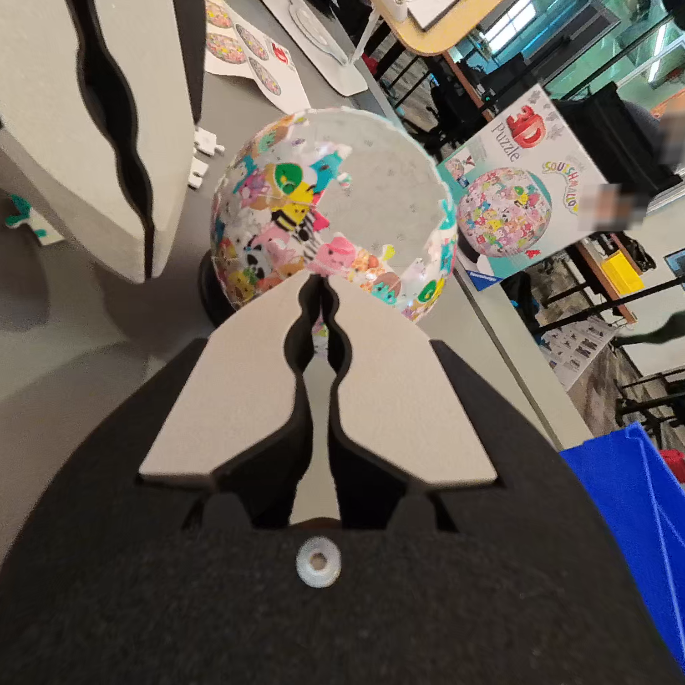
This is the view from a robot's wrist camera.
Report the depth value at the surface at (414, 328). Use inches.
3.9 inches
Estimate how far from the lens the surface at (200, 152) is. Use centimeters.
25.4 centimeters
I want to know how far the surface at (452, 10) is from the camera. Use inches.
16.3 inches
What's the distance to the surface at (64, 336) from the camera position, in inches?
5.9 inches
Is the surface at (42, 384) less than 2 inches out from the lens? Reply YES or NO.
NO
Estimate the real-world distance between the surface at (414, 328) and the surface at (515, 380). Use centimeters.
45.3 centimeters
